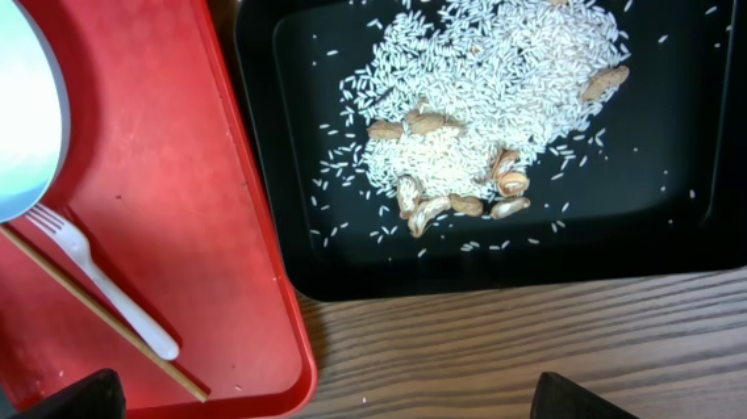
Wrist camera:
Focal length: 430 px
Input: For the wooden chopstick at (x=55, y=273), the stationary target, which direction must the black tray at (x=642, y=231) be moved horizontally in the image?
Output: left
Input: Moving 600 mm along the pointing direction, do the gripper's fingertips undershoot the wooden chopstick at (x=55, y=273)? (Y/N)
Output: N.
